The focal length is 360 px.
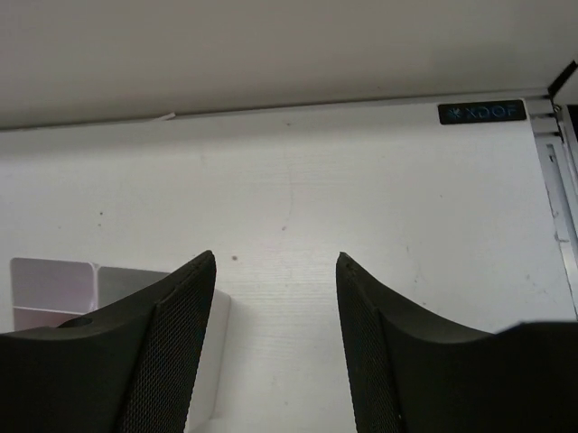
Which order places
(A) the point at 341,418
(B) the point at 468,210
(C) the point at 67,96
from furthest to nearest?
(C) the point at 67,96, (B) the point at 468,210, (A) the point at 341,418

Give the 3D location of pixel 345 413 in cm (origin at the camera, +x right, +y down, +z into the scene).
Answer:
(6.1, 20.9, 38.2)

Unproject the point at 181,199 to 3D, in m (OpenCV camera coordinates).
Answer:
(-0.151, -0.031, 0.495)

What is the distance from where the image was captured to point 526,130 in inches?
18.03

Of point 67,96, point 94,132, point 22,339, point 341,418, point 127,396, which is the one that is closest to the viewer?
point 22,339

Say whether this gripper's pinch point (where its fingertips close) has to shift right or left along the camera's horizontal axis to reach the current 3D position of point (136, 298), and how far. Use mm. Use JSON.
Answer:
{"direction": "left", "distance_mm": 35}

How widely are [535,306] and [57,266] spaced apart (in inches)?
20.05

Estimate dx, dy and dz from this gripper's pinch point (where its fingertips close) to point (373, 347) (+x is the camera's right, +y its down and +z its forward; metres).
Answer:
(0.027, 0.014, -0.064)

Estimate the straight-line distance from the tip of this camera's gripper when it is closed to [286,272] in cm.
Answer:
29.6

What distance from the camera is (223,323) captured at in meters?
0.415

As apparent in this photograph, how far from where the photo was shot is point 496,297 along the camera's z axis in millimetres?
399

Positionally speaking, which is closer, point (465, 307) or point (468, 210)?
point (465, 307)

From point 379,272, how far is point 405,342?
375 mm

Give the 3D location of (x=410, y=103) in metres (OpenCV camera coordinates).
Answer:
(0.170, -0.167, 0.495)

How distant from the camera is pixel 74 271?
345mm

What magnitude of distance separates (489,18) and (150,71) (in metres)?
0.409

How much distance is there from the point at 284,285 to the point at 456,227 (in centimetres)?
22.2

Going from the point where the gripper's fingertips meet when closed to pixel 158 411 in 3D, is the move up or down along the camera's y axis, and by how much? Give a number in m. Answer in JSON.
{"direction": "down", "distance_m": 0.031}

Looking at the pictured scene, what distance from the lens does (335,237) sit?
0.447 meters

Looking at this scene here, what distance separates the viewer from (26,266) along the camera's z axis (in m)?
0.357

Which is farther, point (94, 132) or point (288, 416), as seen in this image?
point (94, 132)

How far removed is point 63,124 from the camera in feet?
1.883

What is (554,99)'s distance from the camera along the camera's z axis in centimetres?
48.0

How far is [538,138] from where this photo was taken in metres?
0.460

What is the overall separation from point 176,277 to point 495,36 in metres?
0.457

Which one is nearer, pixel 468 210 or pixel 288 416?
pixel 288 416

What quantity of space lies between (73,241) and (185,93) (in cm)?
26.4
